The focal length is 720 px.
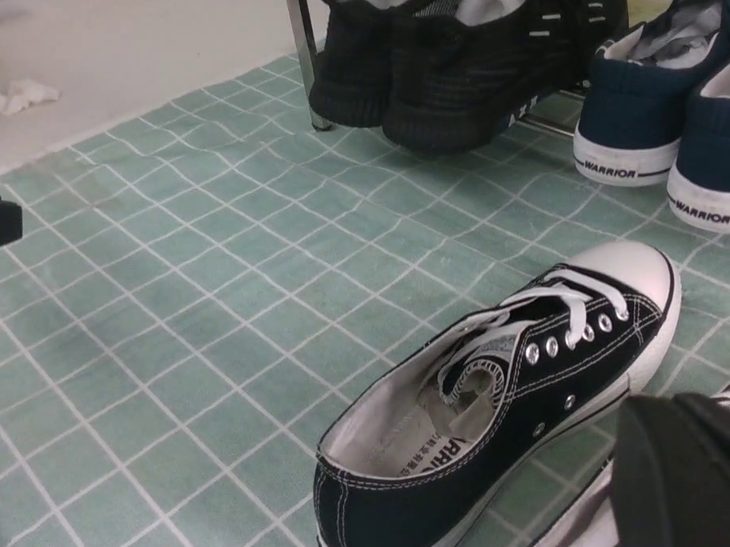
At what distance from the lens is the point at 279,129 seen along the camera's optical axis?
71.4cm

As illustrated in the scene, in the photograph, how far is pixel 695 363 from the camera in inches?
16.63

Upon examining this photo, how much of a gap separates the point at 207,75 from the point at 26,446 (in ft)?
1.735

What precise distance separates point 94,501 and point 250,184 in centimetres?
31.0

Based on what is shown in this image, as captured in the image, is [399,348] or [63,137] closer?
[399,348]

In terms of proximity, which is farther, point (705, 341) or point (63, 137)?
point (63, 137)

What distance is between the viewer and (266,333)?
0.484 m

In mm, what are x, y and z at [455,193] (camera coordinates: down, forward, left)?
(-64, 578, -72)

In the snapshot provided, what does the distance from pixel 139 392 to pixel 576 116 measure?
0.443m

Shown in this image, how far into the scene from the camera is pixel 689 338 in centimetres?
43.8

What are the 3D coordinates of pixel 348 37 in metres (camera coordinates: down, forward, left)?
(-0.181, 0.560, 0.013)

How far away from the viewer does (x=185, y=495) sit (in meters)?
0.400

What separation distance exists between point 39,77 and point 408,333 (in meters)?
0.686

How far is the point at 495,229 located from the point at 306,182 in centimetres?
17.7

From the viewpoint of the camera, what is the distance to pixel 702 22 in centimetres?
46.3

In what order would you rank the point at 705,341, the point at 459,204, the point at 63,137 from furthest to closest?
the point at 63,137, the point at 459,204, the point at 705,341

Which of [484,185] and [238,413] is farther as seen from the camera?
[484,185]

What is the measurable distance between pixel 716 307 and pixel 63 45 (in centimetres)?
89.3

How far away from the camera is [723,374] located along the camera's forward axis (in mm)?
414

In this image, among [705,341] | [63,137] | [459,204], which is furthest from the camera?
[63,137]

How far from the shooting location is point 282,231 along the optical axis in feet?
1.871

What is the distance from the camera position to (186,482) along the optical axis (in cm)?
40.6

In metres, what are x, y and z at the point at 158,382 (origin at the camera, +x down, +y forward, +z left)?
(0.070, 0.467, 0.133)
